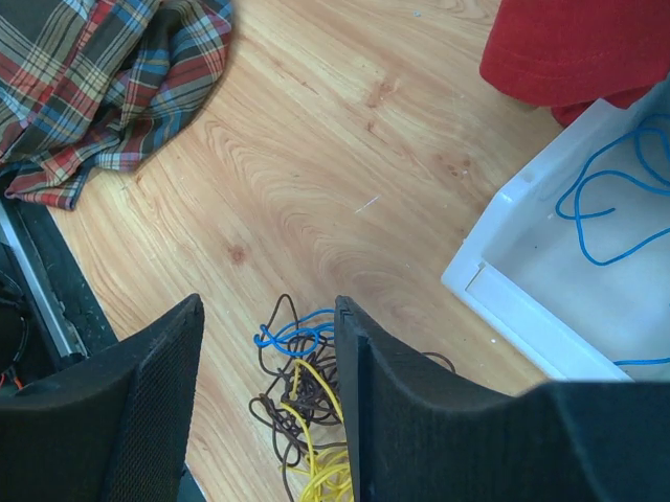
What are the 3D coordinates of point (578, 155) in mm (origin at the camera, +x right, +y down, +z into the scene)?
(122, -48, 239)

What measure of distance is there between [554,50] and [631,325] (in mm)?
165

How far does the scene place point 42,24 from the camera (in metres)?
0.330

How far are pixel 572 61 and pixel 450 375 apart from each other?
14.6 cm

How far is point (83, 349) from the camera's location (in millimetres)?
355

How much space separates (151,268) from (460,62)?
0.290 metres

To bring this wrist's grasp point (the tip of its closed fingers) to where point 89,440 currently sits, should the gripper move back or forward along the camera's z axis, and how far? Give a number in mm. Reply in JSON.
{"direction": "back", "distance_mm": 90}

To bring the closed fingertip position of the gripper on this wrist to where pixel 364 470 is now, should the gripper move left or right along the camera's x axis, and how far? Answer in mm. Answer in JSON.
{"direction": "right", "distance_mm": 28}

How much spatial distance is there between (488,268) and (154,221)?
26.4 centimetres

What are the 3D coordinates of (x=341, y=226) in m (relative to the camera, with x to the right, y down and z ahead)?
(0.004, -0.018, 0.327)

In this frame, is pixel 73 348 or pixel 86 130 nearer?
pixel 73 348

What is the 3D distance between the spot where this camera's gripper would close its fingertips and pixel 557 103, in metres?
0.144

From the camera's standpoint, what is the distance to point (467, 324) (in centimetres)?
28.5

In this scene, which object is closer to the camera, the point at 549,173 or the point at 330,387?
the point at 549,173

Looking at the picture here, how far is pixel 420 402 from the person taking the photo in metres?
0.062

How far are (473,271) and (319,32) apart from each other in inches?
10.49

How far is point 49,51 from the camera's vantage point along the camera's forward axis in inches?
13.27

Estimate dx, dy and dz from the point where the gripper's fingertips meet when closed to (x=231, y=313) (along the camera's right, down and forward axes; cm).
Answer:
(-5.4, 2.7, 17.4)

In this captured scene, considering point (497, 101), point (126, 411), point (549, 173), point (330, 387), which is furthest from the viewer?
point (497, 101)

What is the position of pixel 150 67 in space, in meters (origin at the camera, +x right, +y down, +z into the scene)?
(-0.155, -0.155, 0.362)

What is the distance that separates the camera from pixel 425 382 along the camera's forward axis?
0.080m

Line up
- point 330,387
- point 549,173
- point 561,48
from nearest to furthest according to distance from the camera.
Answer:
1. point 561,48
2. point 549,173
3. point 330,387

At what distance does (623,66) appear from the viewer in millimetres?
174

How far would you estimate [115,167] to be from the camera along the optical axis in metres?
0.380

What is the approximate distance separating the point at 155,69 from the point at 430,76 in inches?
8.85

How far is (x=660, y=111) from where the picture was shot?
0.290 m
